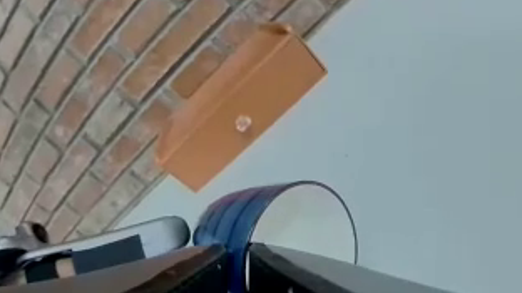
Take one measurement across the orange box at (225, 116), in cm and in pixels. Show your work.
Actual size ≈ 23.5 cm
Endpoints: (169, 173), (301, 41)
Apparent size = √((301 - 169)² + (173 - 41)²) = 187 px
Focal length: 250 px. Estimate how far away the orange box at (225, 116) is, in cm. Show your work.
Distance = focal length · actual size / apparent size = 250 · 23.5 / 187 = 31.4 cm
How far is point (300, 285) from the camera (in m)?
0.069
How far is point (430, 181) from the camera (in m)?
0.129
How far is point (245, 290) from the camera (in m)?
0.097
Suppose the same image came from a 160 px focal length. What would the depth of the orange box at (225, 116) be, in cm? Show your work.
Distance = focal length · actual size / apparent size = 160 · 23.5 / 187 = 20.1 cm
